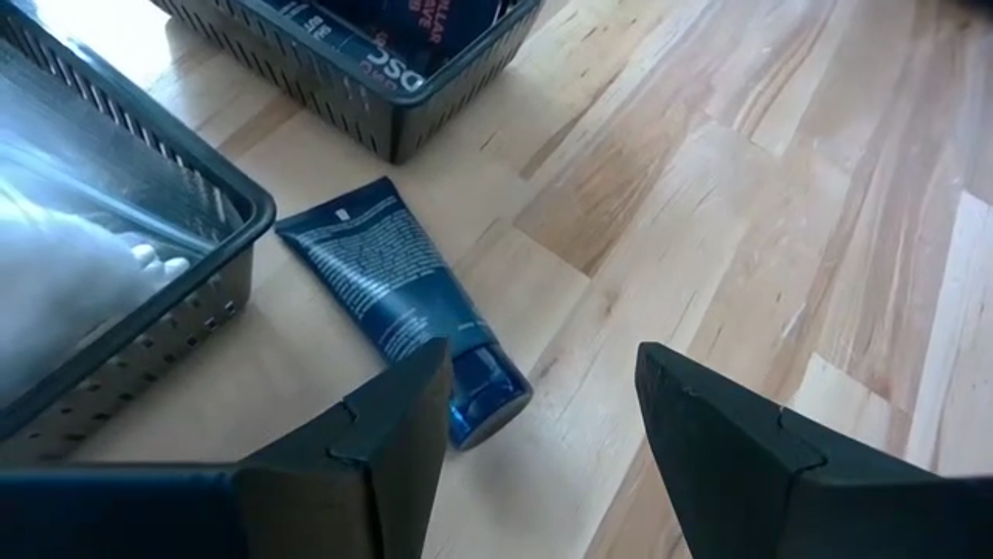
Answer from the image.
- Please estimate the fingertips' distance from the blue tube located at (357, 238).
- 0.096 meters
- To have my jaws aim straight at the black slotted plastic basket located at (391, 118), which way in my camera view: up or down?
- up
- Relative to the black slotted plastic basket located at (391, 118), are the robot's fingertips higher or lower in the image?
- lower
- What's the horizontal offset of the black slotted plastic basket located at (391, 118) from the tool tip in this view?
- left by 0.045 meters
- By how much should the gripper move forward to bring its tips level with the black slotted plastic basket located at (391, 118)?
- 0.071 meters
